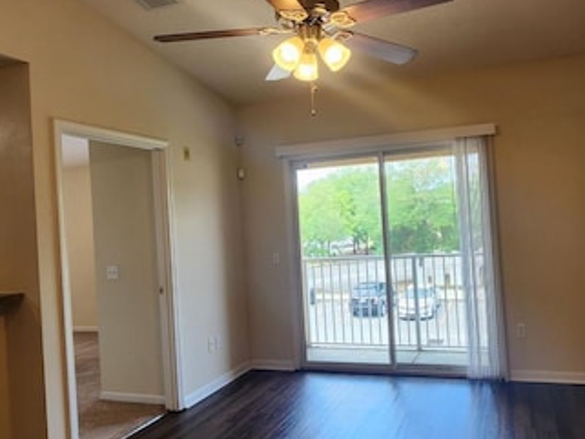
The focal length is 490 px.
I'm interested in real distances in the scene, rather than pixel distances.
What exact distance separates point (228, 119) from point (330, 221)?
53.7 inches

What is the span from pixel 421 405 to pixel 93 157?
3212mm

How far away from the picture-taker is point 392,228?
14.2 ft

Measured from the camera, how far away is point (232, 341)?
4.55 m

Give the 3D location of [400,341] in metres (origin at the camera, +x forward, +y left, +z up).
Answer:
(4.36, -0.99, -1.11)

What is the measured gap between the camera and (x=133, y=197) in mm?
3986

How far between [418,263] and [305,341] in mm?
1304

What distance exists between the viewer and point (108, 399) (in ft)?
13.6

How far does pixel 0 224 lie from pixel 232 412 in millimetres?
1993

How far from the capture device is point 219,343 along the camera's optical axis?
4354 millimetres

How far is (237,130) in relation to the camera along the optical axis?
480cm

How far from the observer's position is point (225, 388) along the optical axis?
4.25m

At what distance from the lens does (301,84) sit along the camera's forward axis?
4.29 m

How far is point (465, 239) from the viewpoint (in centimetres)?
388

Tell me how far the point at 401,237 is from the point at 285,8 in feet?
8.94

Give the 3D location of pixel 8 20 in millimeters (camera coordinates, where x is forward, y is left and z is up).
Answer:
(2746, 1486, 1051)

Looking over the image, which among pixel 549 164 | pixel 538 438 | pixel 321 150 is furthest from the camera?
pixel 321 150

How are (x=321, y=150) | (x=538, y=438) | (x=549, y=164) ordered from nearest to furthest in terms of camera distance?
(x=538, y=438), (x=549, y=164), (x=321, y=150)

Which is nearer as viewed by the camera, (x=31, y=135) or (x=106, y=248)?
(x=31, y=135)

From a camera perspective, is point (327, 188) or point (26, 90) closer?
point (26, 90)

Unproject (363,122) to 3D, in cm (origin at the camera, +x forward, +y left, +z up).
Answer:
(428, -64, 85)

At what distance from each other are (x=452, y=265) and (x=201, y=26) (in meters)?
2.74
